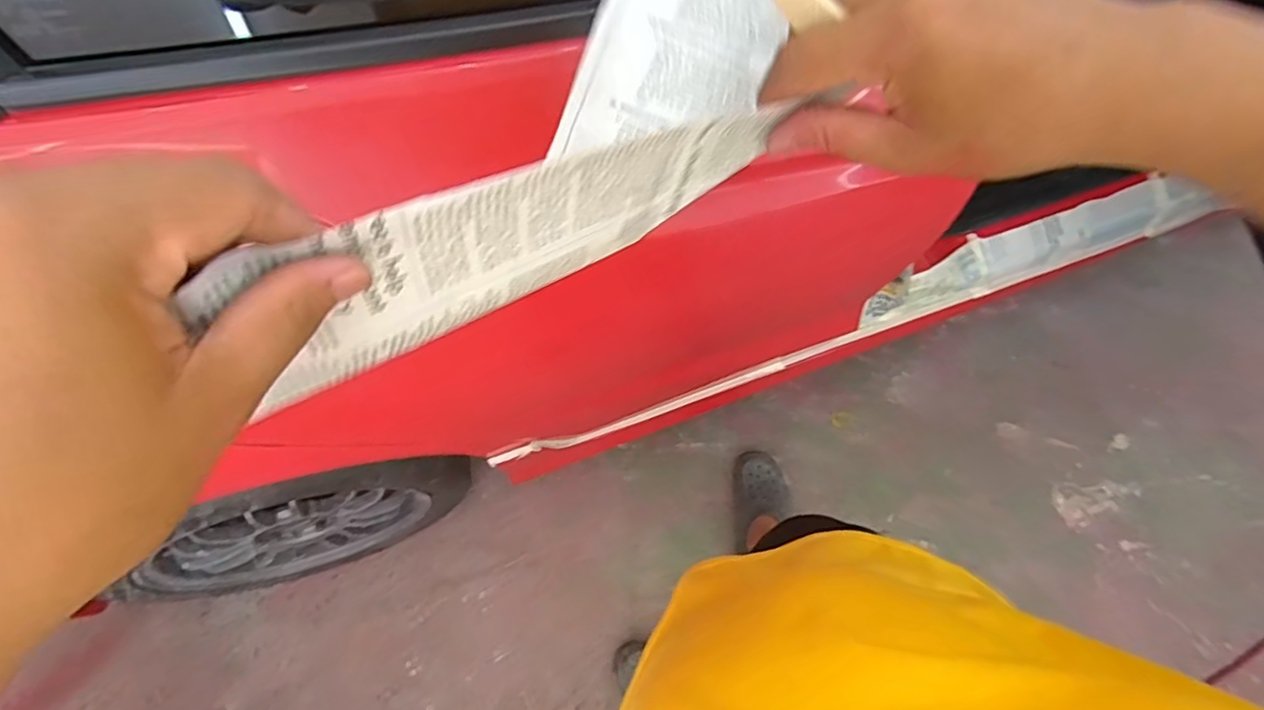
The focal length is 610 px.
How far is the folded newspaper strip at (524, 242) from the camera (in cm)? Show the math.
Edges: (174, 308), (800, 102)
Real span: about 26.8 cm
Span in the image = sqrt((800 - 174)^2 + (308 - 102)^2) = 659 px
Distance from the camera = focal length * real span / span in the image = 610 * 26.8 / 659 = 24.8 cm
